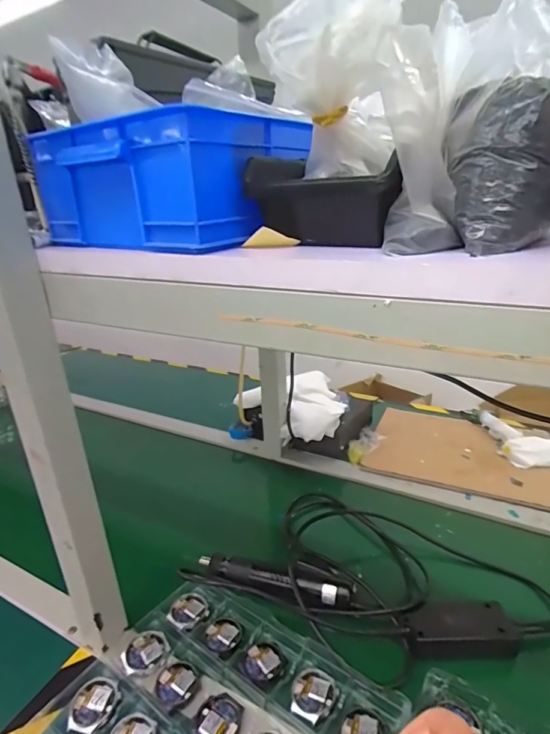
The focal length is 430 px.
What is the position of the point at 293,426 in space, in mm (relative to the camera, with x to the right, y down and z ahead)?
(35, 110, 802)

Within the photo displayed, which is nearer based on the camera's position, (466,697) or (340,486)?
(466,697)

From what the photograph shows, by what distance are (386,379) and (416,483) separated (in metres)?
1.271

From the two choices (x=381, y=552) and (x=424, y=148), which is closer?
(x=424, y=148)

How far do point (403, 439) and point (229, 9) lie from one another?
29.32 inches

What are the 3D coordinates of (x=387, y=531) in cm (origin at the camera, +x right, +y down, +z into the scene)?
(17.0, 24.8, 65.4)

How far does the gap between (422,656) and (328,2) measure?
0.599 m

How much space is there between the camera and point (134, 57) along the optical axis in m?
0.408

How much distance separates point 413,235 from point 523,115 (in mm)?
75

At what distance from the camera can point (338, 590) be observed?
0.542m

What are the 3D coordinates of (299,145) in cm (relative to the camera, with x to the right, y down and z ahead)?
(1.9, -17.2, 33.7)

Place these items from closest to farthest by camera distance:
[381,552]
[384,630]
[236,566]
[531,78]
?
[531,78], [384,630], [236,566], [381,552]

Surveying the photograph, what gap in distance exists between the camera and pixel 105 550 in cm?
48.5

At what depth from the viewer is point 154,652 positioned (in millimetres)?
501

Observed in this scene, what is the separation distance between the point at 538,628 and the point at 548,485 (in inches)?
12.09

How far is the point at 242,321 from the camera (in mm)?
278

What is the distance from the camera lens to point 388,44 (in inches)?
7.94

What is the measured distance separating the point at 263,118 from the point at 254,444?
2.267 feet

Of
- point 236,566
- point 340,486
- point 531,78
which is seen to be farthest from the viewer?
point 340,486

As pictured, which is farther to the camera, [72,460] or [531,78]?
[72,460]

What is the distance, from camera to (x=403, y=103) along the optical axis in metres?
0.219

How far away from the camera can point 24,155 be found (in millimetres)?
358

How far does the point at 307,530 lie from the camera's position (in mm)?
626
